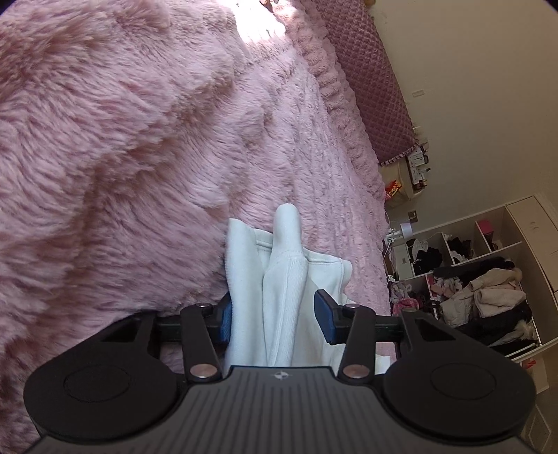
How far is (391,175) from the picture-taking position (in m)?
1.856

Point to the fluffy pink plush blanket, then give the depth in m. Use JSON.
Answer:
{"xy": [122, 157], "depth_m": 0.084}

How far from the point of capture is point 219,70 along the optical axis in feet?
0.597

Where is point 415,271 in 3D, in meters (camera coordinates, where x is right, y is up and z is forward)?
(1.449, -0.400, 2.502)

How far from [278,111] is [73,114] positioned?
12.05 inches

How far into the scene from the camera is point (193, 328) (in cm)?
7.8

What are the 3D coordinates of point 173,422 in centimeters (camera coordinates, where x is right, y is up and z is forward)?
(-2.4, -4.2, 4.3)

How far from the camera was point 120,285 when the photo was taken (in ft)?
0.244

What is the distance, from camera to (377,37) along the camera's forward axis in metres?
1.260

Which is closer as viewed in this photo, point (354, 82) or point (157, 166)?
point (157, 166)

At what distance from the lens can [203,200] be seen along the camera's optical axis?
0.126m

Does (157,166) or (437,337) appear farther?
(157,166)

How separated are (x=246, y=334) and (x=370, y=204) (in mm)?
1302

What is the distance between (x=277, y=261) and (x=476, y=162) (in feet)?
8.843

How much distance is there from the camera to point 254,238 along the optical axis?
14.6cm

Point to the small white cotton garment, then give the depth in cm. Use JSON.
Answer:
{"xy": [286, 279], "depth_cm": 12.9}

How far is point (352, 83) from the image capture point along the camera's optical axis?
4.687 feet

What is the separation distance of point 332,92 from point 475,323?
2.108 metres
